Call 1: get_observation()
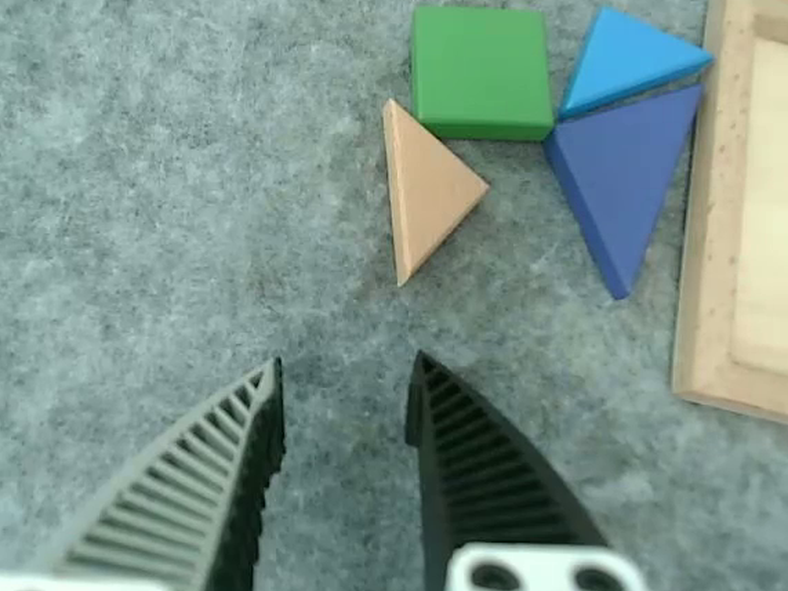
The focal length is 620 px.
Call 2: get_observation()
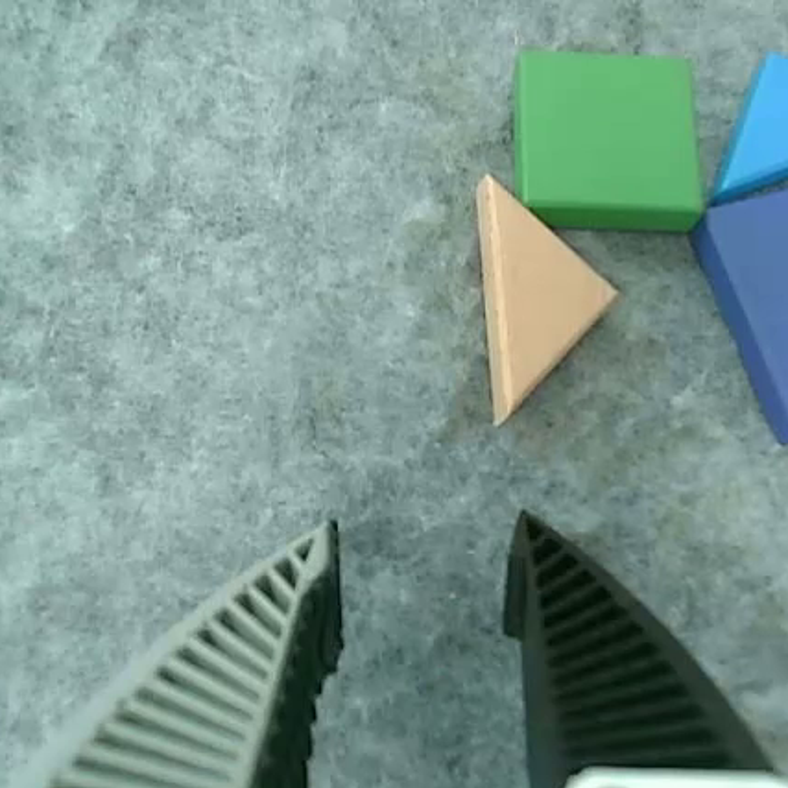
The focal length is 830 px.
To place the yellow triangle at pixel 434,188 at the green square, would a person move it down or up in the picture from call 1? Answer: up
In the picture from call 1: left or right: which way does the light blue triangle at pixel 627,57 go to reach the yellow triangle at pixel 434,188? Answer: left
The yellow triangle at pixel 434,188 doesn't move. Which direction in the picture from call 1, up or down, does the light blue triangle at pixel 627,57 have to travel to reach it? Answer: down
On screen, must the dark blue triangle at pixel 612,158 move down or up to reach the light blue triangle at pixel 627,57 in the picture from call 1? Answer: up
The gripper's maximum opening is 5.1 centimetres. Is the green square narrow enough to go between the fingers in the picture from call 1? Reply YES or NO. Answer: YES
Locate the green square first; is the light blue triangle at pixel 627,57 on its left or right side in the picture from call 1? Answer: right
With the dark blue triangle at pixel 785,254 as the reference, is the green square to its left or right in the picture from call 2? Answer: left
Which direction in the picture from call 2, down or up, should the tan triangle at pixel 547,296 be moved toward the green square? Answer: up
